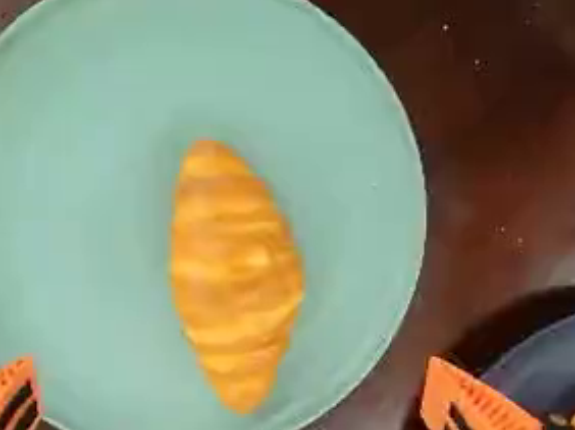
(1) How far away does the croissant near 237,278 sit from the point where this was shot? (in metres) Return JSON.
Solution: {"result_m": 0.23}
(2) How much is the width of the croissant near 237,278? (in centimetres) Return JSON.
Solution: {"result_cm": 7}
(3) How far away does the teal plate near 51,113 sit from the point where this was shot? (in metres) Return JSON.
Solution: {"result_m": 0.24}
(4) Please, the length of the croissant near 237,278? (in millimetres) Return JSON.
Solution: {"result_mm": 134}
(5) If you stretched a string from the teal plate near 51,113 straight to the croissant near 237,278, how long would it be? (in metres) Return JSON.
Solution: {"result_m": 0.12}
